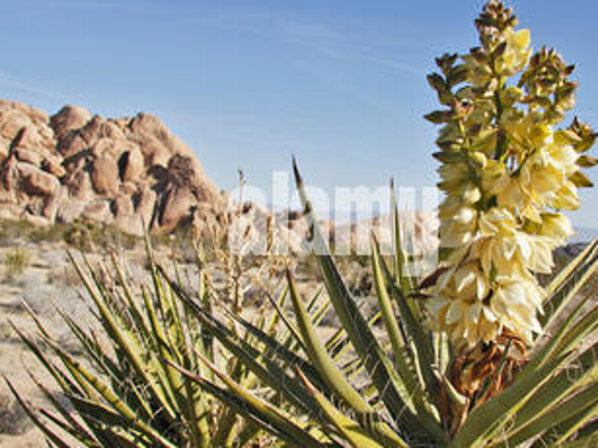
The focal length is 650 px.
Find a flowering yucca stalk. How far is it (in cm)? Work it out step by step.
Position in the image: (501, 195)
Endpoints: (454, 425), (509, 8)
Size in the image = √((509 - 454)² + (425 - 8)²) = 421 px
Real size ≈ 72.5 cm
Distance from the camera = focal length · real size / size in the image = 650 · 72.5 / 421 = 111.9 cm
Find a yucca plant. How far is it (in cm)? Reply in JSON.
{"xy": [143, 411], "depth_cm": 157.7}
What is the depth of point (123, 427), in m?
1.501
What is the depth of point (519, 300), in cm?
111.5
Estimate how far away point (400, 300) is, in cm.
141.4
